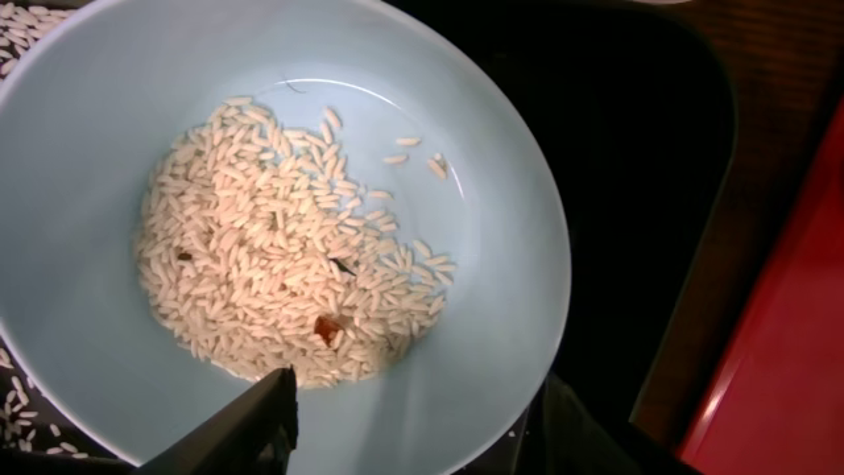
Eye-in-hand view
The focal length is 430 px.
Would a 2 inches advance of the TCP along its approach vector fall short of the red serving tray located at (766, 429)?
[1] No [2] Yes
1
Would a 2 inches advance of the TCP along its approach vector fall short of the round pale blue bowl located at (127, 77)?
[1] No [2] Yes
1
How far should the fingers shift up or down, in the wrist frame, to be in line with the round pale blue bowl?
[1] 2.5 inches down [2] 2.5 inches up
2
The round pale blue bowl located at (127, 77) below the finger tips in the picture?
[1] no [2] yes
1
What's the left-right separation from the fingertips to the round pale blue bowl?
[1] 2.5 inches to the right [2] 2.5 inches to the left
2
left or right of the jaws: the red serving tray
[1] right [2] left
1
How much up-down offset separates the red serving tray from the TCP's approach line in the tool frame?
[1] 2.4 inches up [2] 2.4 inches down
2
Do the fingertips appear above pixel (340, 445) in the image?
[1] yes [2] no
1
